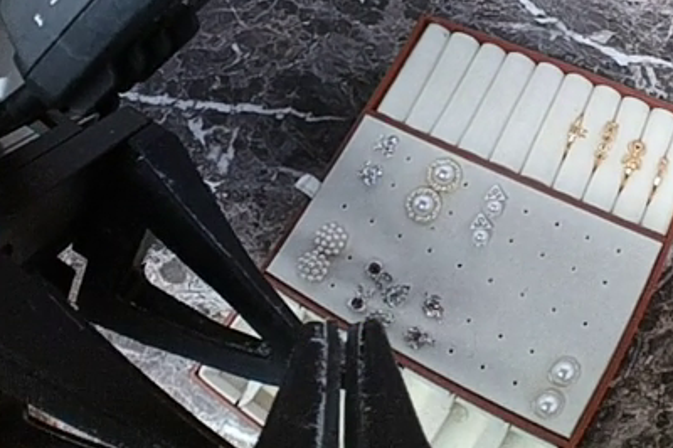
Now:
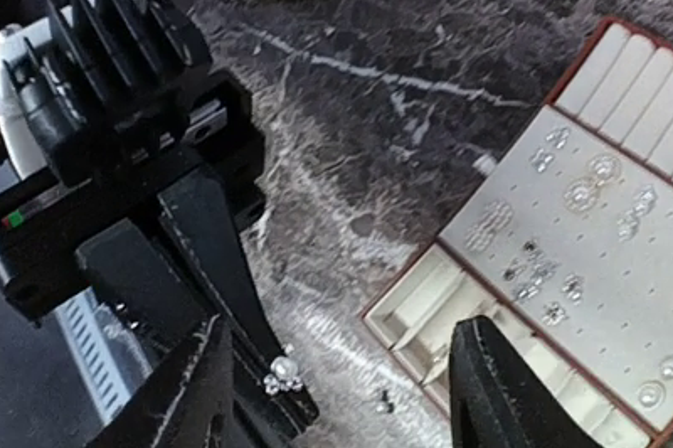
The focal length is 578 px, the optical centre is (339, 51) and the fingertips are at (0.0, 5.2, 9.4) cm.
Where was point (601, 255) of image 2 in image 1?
[458, 265]
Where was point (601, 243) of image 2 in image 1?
[455, 253]
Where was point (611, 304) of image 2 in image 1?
[480, 316]
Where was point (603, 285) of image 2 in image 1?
[466, 297]
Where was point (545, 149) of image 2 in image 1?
[374, 160]
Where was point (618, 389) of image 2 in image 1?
[510, 405]
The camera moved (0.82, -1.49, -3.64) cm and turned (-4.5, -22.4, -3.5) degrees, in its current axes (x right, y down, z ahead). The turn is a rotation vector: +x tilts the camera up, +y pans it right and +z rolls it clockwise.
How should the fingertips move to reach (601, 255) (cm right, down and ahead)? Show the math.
Match in image 1: (458, 265)
Lens distortion: too large to triangulate
Depth by eye ≈ 23.2 cm
Right of the camera ≈ 11.9 cm
Down from the camera ≈ 9.2 cm
Offset = (right, down, depth) − fingertips = (11.9, 9.2, 23.2) − (0.0, 5.2, 9.4) = (11.9, 4.0, 13.8) cm
Between the fingers? no
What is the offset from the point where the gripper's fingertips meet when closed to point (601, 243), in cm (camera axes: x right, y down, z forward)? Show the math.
Match in image 1: (455, 253)
Lens distortion: too large to triangulate
Depth by eye ≈ 23.4 cm
Right of the camera ≈ 11.9 cm
Down from the camera ≈ 8.7 cm
Offset = (right, down, depth) − fingertips = (11.9, 8.7, 23.4) − (0.0, 5.2, 9.4) = (11.9, 3.5, 14.0) cm
Between the fingers? no
